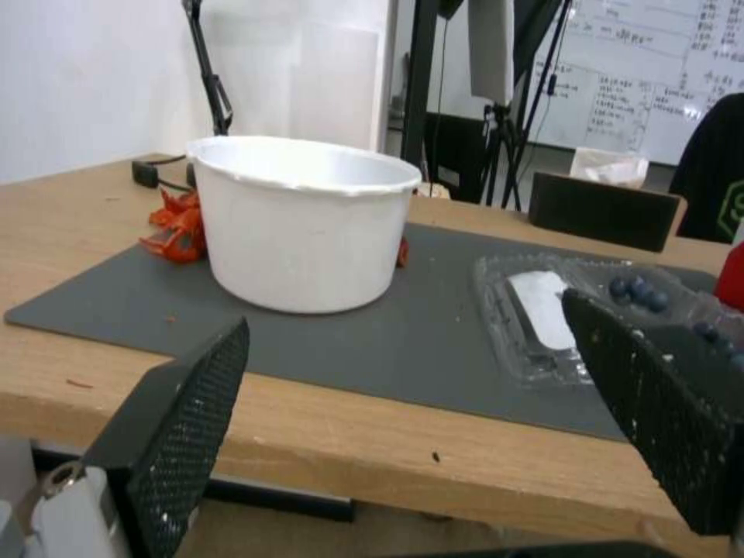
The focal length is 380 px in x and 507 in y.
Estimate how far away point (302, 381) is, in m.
0.258
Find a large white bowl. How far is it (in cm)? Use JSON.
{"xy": [306, 215], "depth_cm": 28.8}
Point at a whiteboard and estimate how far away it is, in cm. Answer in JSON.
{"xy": [644, 67], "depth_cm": 230.1}
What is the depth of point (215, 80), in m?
0.676
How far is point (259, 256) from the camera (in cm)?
30.6
